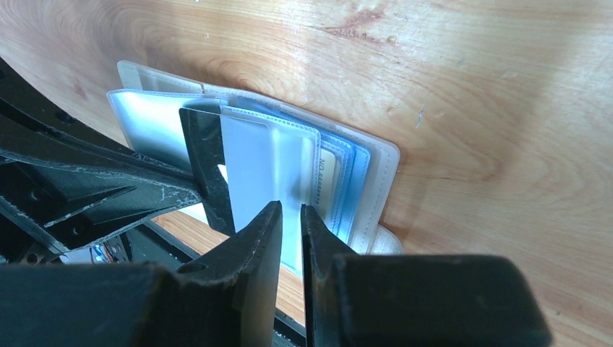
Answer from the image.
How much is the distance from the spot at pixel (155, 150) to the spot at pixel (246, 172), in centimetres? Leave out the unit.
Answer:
6.4
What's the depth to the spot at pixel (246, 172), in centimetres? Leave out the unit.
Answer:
15.8
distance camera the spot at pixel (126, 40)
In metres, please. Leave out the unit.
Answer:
0.191
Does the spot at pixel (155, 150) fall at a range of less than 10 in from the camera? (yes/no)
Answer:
Yes.
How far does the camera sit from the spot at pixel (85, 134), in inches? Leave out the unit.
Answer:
6.4
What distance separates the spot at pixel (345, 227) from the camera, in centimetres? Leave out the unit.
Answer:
15.0
